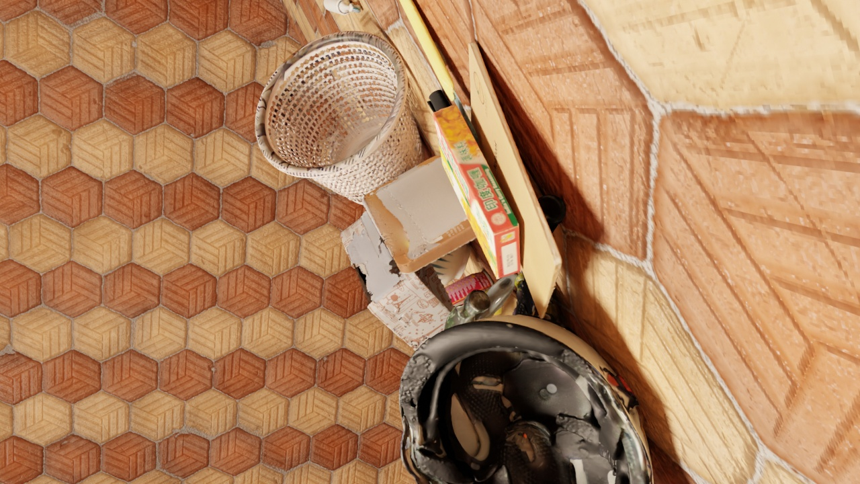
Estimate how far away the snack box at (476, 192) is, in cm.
58.1
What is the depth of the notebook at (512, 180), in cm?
53.7
